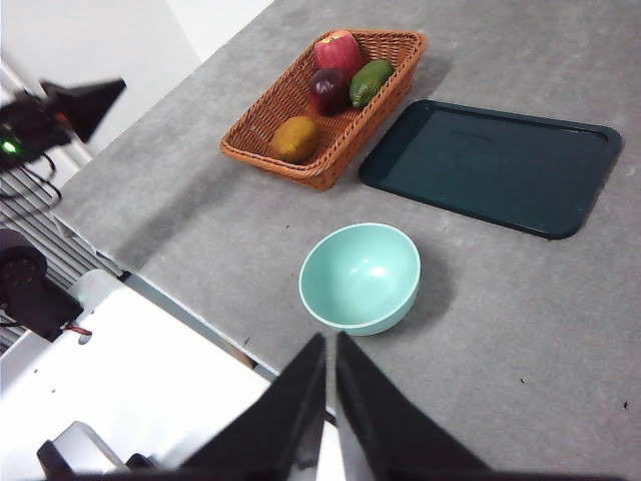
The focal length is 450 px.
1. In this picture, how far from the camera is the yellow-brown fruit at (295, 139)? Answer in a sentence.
The image puts the yellow-brown fruit at (295, 139) at a depth of 594 millimeters.
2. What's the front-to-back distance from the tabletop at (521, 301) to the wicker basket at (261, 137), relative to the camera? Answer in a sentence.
Subtracting the depth of the tabletop at (521, 301) from that of the wicker basket at (261, 137) gives 248 millimeters.
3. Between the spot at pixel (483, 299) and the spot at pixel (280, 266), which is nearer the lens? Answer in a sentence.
In this photo, of the spot at pixel (280, 266) and the spot at pixel (483, 299), the one closer to the camera is the spot at pixel (483, 299).
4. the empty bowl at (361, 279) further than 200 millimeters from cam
yes
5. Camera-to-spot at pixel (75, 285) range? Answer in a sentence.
The distance between the lens and the spot at pixel (75, 285) is 629 millimeters.
